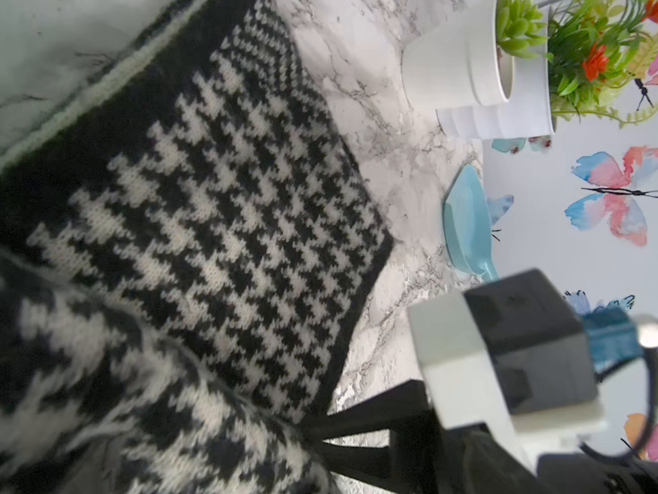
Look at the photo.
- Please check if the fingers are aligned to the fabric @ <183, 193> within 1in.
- No.
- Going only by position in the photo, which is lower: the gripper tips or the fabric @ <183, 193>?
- The gripper tips.
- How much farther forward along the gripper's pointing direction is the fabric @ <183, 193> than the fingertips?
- Approximately 4in.
